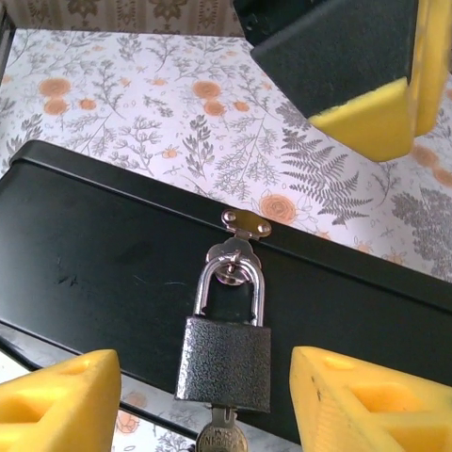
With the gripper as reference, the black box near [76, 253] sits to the left.
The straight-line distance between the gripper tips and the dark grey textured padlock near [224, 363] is 27mm.
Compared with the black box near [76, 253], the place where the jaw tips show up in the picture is lower.
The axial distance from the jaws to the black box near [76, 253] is 62mm.
